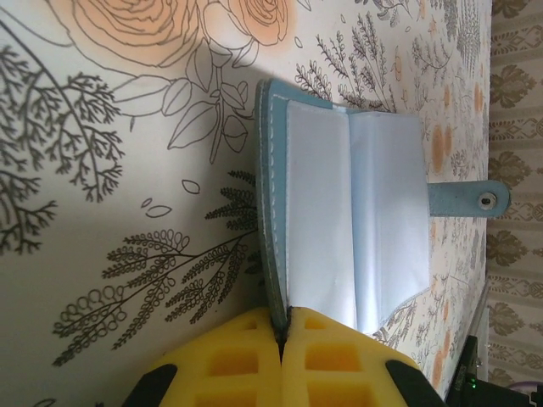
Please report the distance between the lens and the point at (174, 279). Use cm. approximately 7.7 cm
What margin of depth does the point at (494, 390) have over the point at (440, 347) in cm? approximately 4.8 cm
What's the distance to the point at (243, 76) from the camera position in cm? approximately 9.1 cm
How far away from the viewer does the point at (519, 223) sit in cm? approximately 56.4 cm
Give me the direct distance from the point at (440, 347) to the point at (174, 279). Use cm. approximately 31.8 cm
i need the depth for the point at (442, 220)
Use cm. approximately 29.1 cm
